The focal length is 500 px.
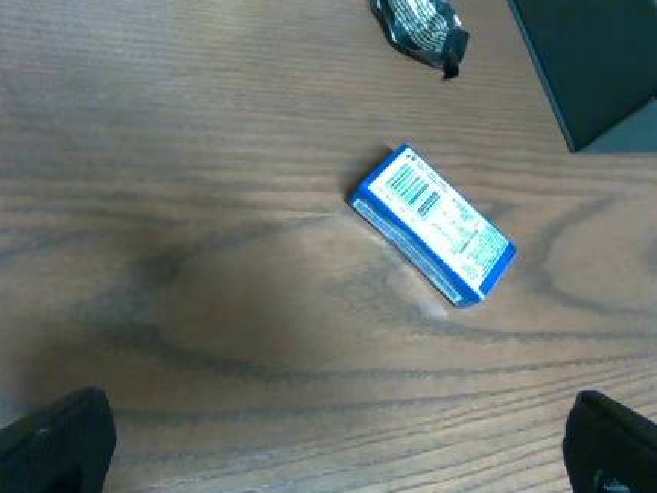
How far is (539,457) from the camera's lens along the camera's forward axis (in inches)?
8.88

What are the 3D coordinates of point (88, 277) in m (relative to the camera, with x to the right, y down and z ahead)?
(-0.093, 0.012, 0.192)

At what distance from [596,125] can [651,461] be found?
27.5cm

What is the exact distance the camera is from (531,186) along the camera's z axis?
0.287 m

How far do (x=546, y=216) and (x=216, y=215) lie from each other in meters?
0.186

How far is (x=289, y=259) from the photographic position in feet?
0.727

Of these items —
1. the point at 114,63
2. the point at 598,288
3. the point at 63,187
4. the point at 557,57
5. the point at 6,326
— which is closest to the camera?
the point at 6,326

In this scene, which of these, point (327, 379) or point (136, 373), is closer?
point (136, 373)

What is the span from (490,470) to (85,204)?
0.676 ft

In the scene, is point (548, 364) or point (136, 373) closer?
point (136, 373)

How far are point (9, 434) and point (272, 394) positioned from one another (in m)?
0.131

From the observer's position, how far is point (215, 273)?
20.9cm

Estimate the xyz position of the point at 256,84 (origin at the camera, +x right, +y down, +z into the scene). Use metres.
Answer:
(-0.037, -0.082, 0.250)

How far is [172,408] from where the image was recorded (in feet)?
0.606

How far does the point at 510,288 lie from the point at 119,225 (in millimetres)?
190

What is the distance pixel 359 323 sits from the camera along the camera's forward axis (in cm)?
22.1

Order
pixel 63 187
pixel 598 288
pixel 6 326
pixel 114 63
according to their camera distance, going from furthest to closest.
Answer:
pixel 598 288 → pixel 114 63 → pixel 63 187 → pixel 6 326

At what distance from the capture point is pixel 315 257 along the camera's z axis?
0.740 feet

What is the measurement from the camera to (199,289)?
8.03 inches

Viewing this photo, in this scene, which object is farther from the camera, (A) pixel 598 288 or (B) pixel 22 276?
(A) pixel 598 288

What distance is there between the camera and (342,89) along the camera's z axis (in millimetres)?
268

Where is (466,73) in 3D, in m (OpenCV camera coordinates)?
(0.086, -0.108, 0.305)

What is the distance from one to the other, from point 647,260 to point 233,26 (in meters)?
0.277
